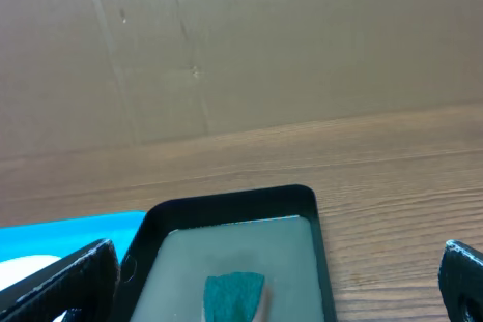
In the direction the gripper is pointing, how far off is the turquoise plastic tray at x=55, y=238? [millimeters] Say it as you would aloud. two hundred fifty millimetres
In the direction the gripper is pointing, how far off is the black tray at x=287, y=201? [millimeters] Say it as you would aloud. two hundred forty-two millimetres
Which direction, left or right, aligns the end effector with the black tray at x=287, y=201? right
